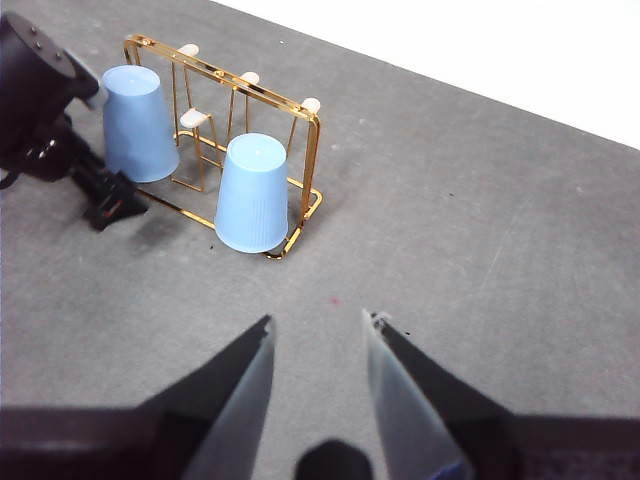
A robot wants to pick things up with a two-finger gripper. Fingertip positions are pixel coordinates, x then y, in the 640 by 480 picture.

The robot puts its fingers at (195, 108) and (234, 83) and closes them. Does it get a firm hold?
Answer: Yes

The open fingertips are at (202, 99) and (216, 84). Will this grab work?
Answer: Yes

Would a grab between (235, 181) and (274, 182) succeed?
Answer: No

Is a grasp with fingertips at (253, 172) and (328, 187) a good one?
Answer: No

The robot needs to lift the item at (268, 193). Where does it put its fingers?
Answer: [[212, 178], [296, 185]]

